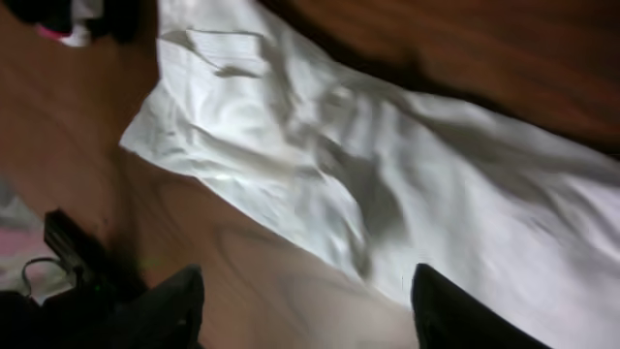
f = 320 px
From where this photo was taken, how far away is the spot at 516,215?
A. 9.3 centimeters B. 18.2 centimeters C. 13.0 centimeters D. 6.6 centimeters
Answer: B. 18.2 centimeters
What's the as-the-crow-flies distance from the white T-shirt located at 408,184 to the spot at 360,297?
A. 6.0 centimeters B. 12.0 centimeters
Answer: B. 12.0 centimeters
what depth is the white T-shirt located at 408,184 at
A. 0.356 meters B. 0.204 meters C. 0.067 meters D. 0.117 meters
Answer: B. 0.204 meters
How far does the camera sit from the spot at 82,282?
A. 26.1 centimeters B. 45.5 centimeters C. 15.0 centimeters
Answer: B. 45.5 centimeters
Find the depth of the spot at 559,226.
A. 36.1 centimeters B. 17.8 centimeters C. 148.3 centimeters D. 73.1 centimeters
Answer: B. 17.8 centimeters
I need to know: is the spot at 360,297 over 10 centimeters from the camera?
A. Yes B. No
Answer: A. Yes
